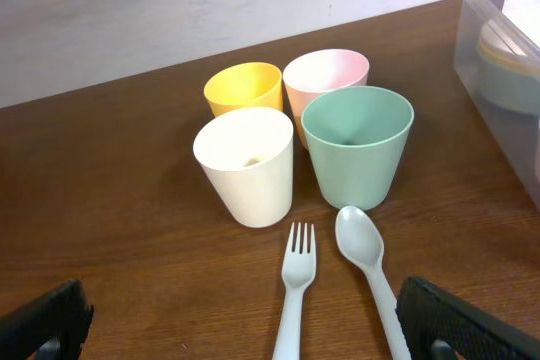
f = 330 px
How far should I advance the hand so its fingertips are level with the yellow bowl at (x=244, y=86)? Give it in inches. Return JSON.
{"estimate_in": 11.2}
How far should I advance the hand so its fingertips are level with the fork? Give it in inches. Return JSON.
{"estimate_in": 5.1}
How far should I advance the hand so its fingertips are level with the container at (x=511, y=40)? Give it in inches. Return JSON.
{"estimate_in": 7.5}
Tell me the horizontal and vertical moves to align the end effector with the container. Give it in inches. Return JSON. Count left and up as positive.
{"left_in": -7.7, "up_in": 2.4}
